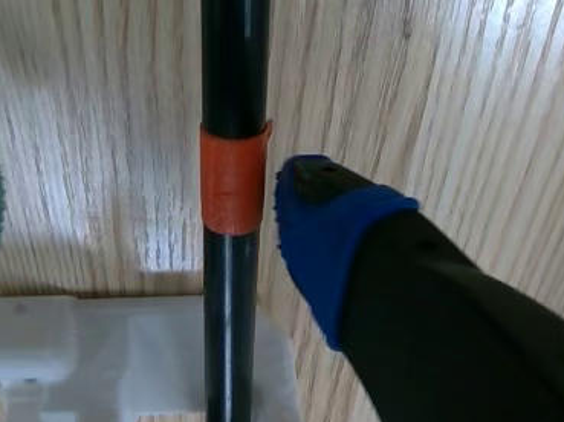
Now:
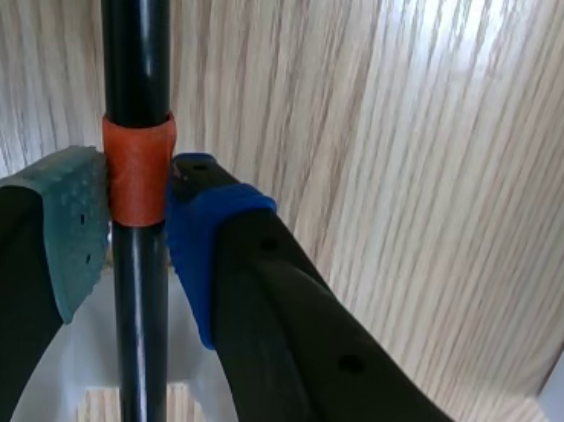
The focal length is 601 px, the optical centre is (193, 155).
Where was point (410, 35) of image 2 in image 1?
[464, 87]
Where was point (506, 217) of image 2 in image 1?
[557, 257]
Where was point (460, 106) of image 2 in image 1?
[513, 152]
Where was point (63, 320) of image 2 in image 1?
on the gripper
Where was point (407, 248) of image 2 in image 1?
hidden
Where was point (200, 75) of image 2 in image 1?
hidden
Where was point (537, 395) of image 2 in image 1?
out of view
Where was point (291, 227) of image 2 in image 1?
hidden
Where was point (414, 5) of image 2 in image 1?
[469, 59]
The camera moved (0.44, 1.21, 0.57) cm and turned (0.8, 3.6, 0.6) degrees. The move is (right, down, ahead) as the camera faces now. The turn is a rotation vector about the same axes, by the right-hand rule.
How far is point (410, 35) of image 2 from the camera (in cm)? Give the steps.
Same point in image 1: (464, 87)
Lens distortion: small
Corrected for the turn = (464, 87) rotated by (-0.8, -3.6, -0.6) degrees = (419, 95)
Shift in y = 95 - 35 = 60 px
Pixels from centre = 95 - 155 = -60 px
Depth = (focal length × move down - pixels from centre × move ahead) / shift = (601 × 1.21 - (-60) × 0.57) / 60 = (727.21 - (-34.2)) / 60 = 761.41 / 60 = 12.7 cm
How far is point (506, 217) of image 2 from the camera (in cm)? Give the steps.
Same point in image 1: (557, 257)
Lens distortion: too large to triangulate
Estimated depth ≈ 16.1 cm
